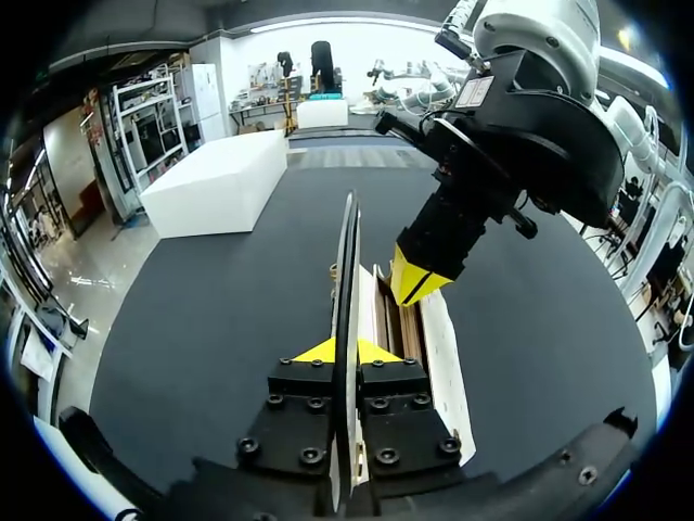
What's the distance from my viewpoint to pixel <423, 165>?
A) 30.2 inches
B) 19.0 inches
A) 30.2 inches
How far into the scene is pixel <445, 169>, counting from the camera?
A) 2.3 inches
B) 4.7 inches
B) 4.7 inches
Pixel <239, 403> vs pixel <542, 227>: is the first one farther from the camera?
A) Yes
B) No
B) No
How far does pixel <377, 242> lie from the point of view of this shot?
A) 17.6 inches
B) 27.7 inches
A) 17.6 inches
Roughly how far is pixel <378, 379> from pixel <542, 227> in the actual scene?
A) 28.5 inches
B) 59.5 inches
A) 28.5 inches
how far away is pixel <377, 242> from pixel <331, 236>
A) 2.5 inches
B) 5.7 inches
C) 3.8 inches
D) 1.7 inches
C) 3.8 inches
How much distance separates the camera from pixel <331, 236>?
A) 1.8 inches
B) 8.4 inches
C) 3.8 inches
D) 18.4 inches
D) 18.4 inches
